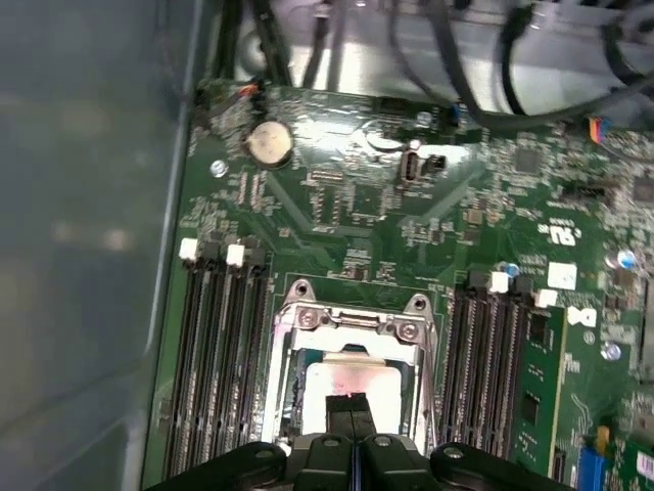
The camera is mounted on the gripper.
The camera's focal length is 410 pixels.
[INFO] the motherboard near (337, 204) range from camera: 19 centimeters
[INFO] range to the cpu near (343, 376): 18 centimeters
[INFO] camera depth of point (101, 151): 13 centimeters
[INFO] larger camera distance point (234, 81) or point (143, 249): Point (234, 81)
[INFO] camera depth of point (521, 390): 18 centimeters
